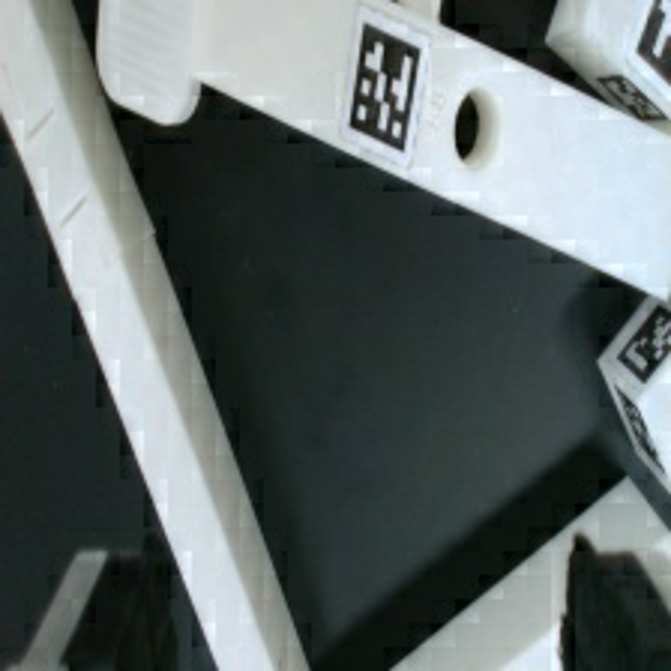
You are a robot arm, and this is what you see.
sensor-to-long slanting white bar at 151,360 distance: 17.7 cm
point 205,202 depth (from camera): 19.9 cm
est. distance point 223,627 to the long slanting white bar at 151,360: 6.7 cm
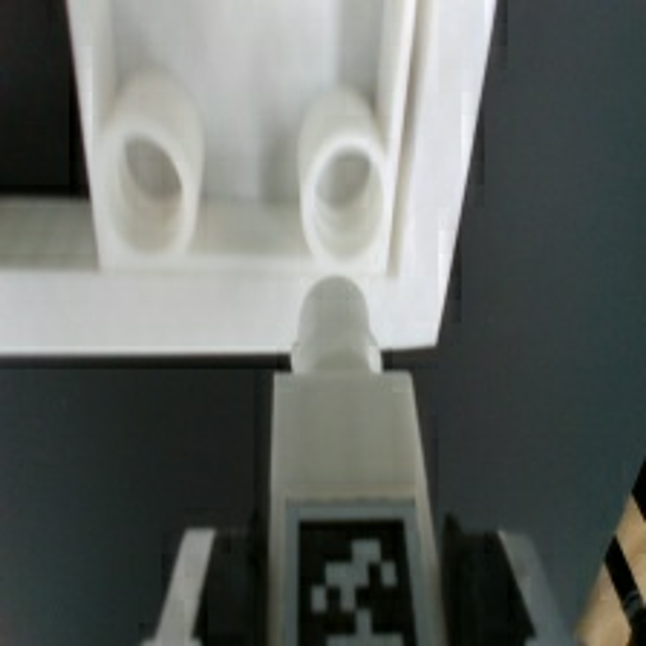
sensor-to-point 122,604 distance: 26.3 cm
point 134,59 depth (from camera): 16.7 cm
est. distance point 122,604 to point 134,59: 18.1 cm
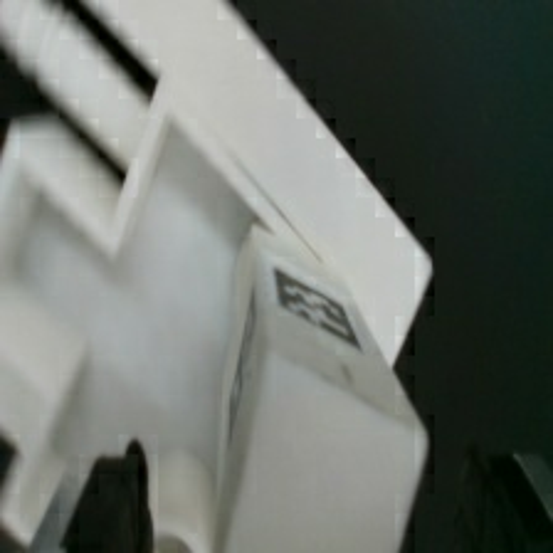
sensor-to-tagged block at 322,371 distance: 7.1 cm
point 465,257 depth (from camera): 16.6 cm
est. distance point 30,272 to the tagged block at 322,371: 12.5 cm
